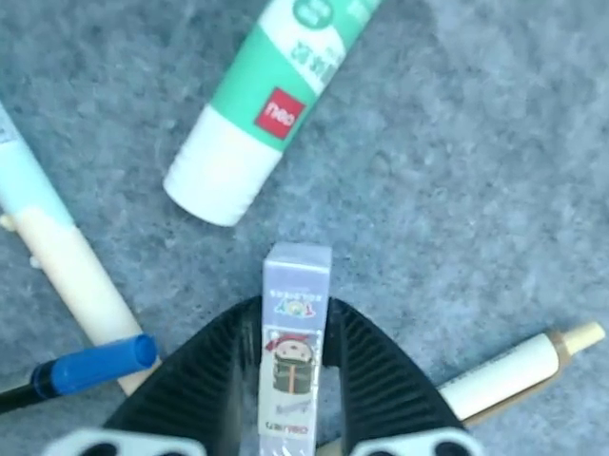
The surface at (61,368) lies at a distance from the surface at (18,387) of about 14 millimetres.
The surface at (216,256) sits 117 millimetres from the camera.
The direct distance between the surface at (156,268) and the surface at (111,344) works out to 22 millimetres.
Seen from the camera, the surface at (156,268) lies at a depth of 118 millimetres.
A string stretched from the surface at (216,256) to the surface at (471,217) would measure 69 millimetres.
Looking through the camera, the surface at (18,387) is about 110 millimetres away.
